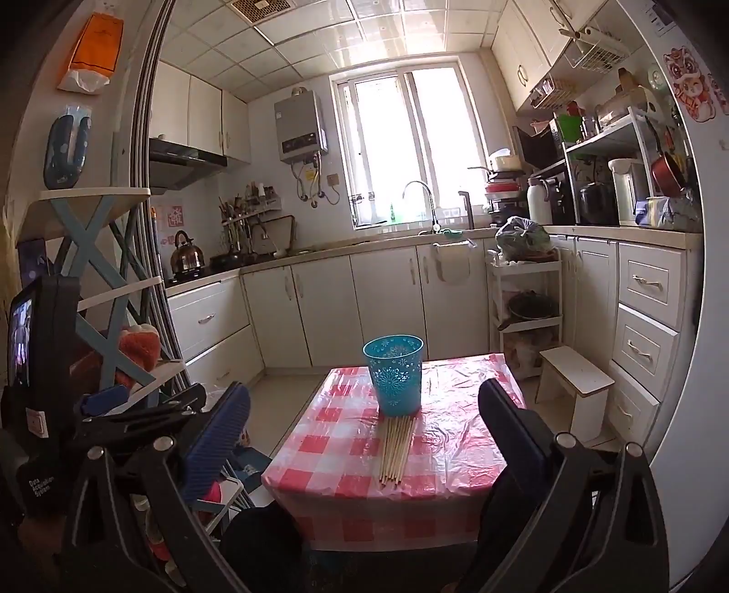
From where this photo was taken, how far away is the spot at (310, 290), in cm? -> approximately 167.2 centimeters
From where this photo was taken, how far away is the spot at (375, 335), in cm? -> approximately 168.5 centimeters
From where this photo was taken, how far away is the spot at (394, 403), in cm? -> approximately 60.5 centimeters
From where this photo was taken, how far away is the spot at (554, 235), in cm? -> approximately 117.3 centimeters
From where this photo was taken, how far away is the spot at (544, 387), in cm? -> approximately 104.2 centimeters
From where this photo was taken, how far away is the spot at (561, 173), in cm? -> approximately 118.1 centimeters
